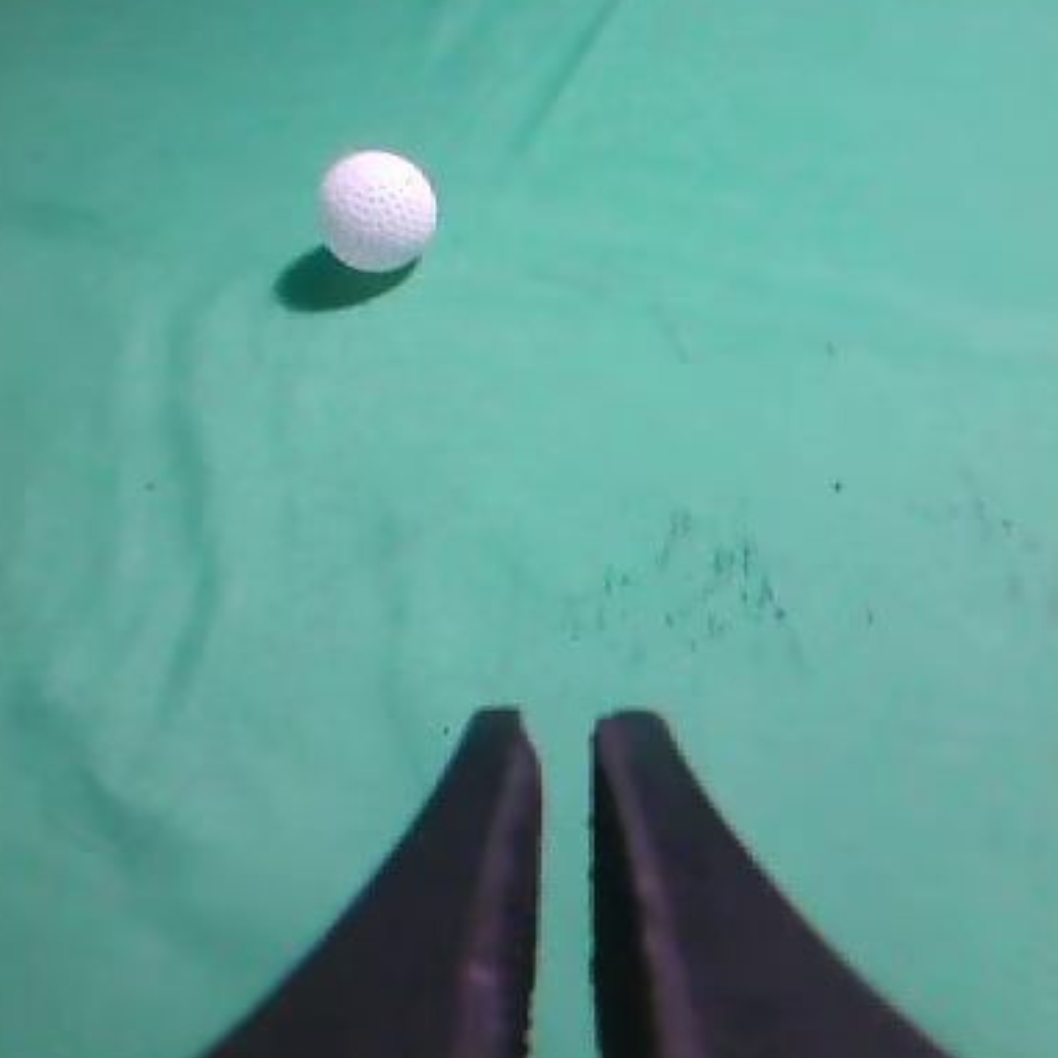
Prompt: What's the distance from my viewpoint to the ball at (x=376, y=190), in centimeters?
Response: 45.1 centimeters.

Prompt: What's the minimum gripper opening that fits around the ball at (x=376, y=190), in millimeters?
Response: 38 millimeters.

